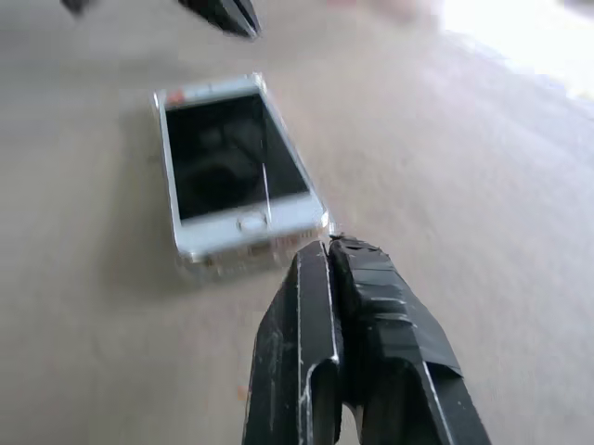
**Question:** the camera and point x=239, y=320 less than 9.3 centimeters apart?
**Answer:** Nope

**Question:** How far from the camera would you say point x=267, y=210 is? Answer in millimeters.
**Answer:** 142

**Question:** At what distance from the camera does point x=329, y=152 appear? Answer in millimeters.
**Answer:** 176

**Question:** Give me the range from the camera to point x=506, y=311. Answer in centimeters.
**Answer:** 12

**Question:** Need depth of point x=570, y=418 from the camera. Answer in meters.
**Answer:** 0.10

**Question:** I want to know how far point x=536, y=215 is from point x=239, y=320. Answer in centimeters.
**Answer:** 13

